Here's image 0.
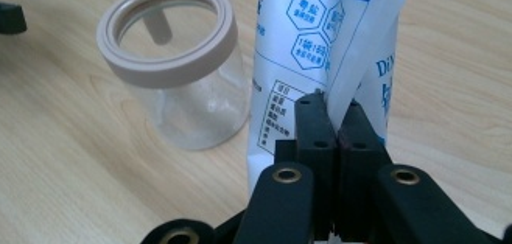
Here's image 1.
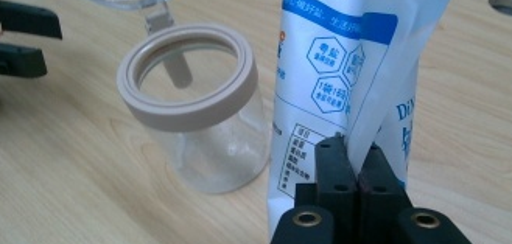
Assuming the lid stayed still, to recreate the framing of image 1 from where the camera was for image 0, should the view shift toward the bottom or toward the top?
toward the top
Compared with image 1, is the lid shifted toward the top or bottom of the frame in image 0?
top
